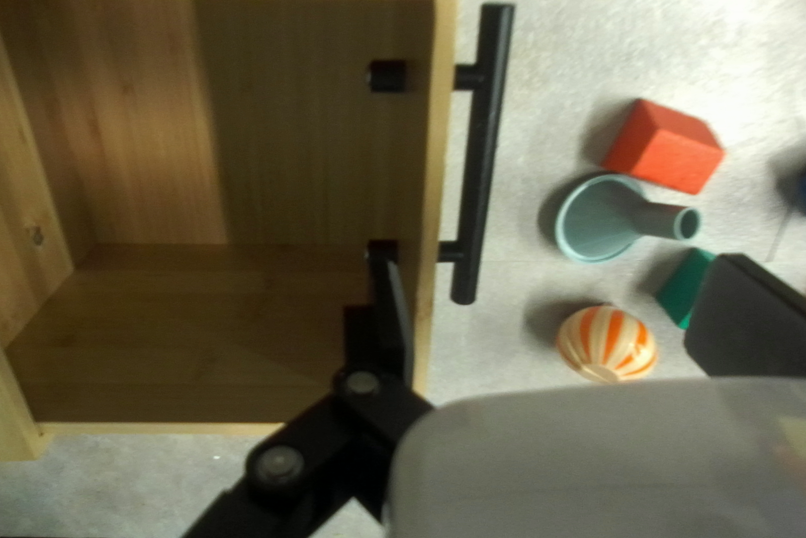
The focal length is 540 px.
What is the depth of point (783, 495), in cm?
6.6
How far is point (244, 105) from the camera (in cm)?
26.6
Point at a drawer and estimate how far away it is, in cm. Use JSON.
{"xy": [172, 337], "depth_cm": 23.6}
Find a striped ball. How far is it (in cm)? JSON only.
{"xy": [607, 343], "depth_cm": 31.0}
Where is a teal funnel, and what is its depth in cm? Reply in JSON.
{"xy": [595, 220], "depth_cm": 30.5}
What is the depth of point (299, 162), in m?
0.279
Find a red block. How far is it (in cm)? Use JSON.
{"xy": [666, 151], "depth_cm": 26.4}
